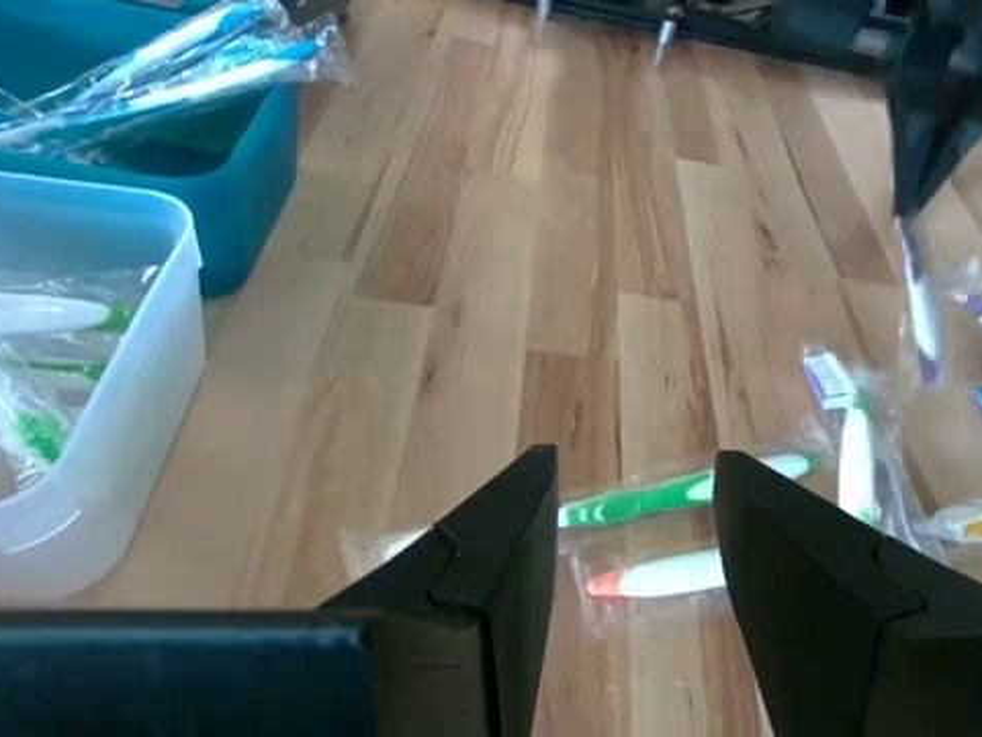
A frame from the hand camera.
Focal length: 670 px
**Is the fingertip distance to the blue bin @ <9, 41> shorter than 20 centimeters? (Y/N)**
N.

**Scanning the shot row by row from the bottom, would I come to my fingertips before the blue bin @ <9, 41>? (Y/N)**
Y.

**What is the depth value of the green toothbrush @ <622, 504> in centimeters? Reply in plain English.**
It's roughly 27 centimeters from the lens.

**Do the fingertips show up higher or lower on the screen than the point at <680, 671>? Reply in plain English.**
The fingertips are higher in the photo.

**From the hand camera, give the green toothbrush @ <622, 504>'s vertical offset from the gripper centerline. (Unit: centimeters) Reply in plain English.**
That's 8 centimeters down, gripper frame.

